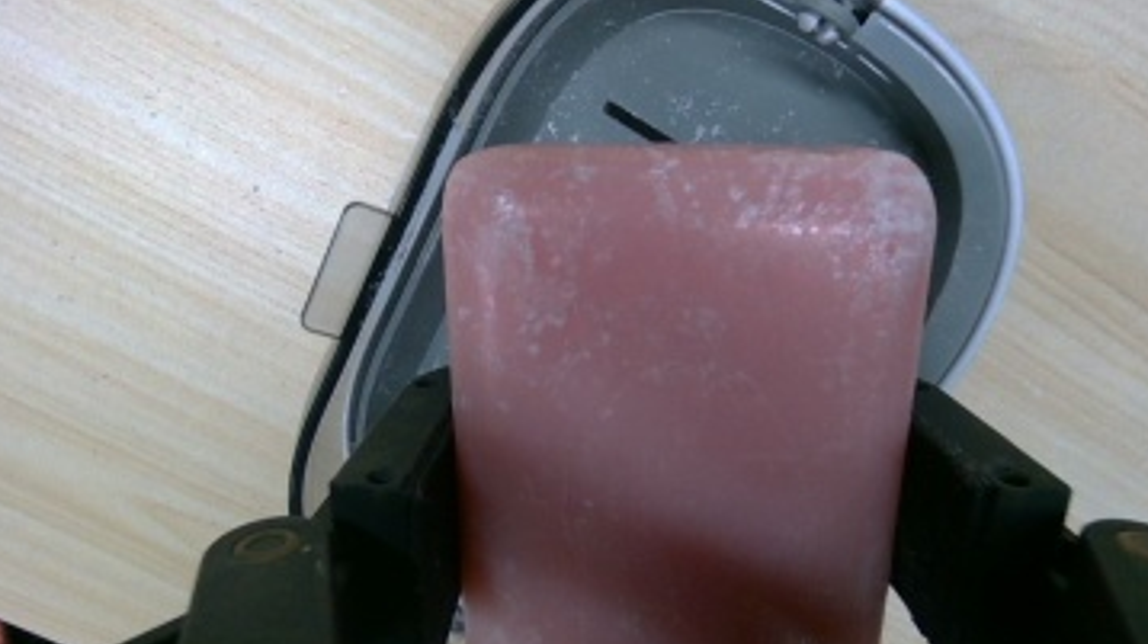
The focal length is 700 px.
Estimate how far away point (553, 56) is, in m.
0.114
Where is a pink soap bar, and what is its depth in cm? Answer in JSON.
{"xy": [687, 283], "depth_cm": 6.9}
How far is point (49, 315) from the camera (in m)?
0.176
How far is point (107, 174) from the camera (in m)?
0.161
